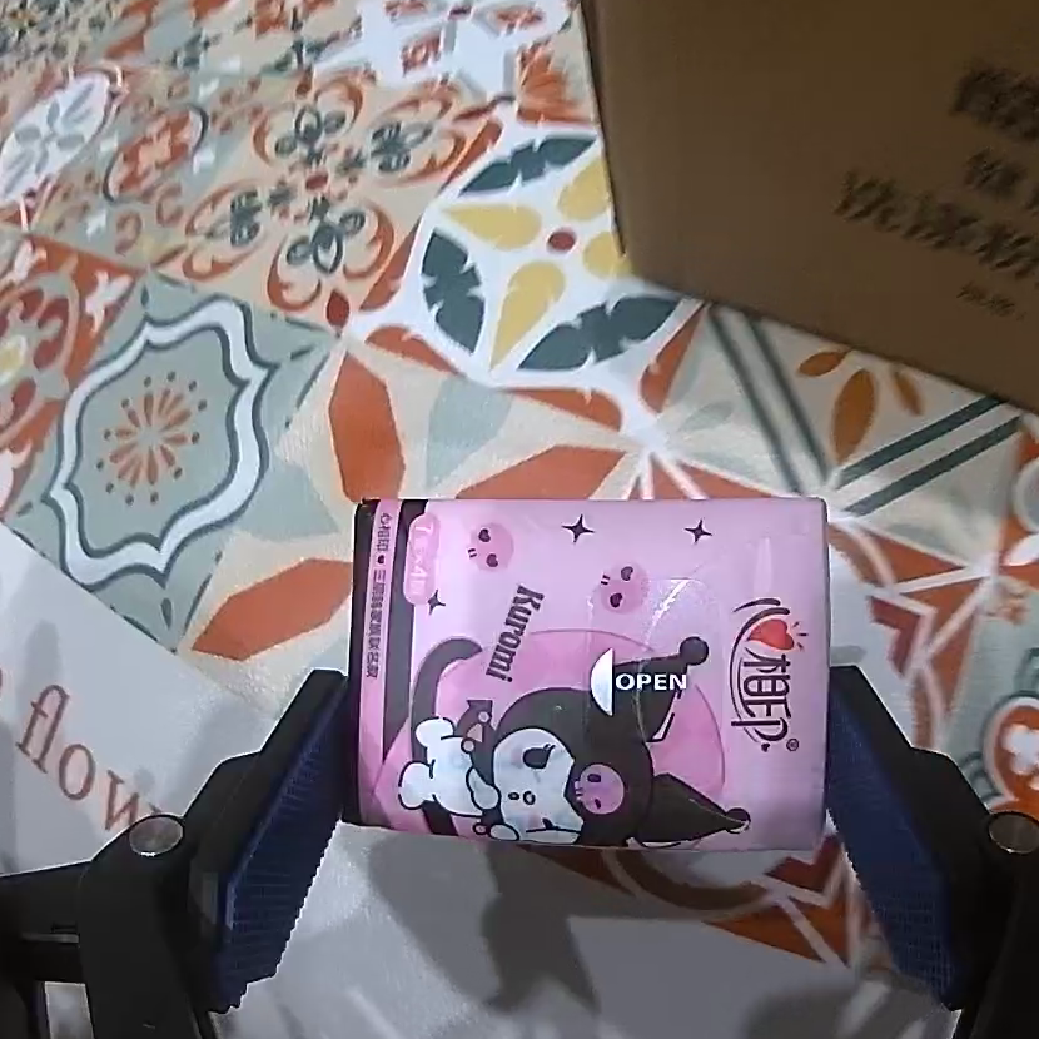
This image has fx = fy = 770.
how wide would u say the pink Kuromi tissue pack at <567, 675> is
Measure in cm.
Roughly 4.8 cm.
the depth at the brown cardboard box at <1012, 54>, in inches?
Roughly 3.6 in.
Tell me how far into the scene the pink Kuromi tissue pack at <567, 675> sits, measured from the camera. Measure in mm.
Roughly 102 mm.
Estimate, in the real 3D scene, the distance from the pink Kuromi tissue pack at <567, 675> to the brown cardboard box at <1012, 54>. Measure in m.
Roughly 0.115 m.
